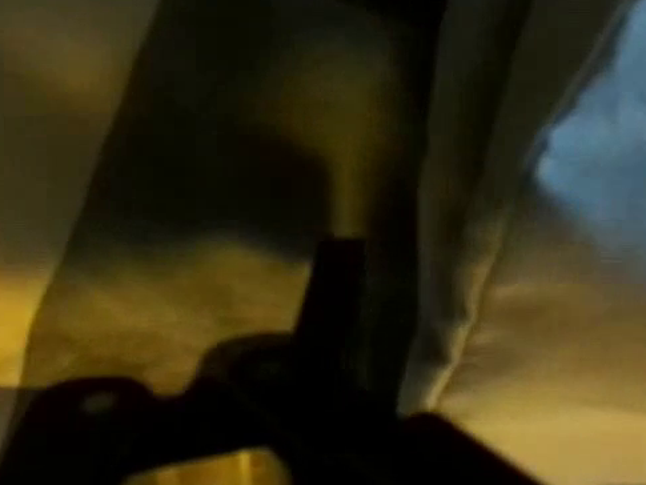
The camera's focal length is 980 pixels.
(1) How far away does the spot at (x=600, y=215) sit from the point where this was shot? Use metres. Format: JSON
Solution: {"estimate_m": 0.132}
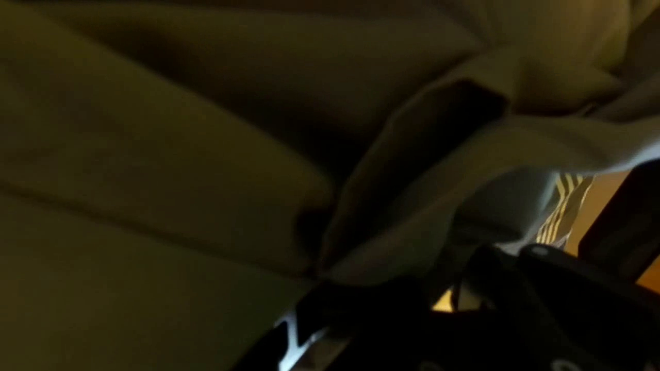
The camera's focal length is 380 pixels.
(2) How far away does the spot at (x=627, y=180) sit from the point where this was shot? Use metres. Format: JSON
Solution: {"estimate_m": 0.386}
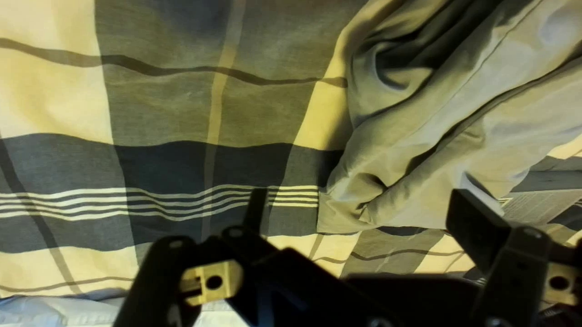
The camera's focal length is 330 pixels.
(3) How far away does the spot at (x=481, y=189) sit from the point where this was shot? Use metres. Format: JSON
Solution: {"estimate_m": 0.368}
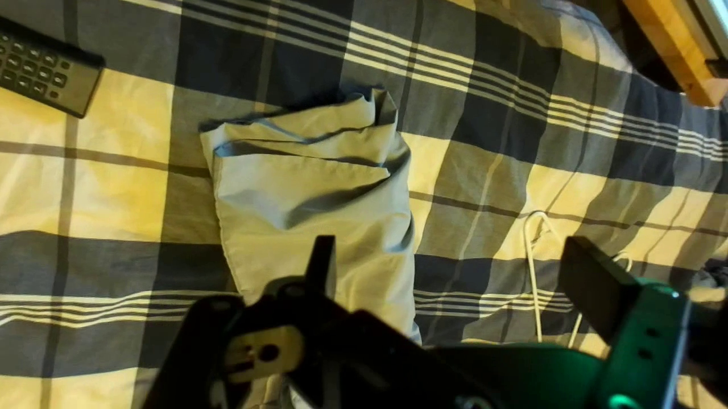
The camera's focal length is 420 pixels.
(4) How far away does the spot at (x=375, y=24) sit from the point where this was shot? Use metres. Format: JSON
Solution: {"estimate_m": 0.435}
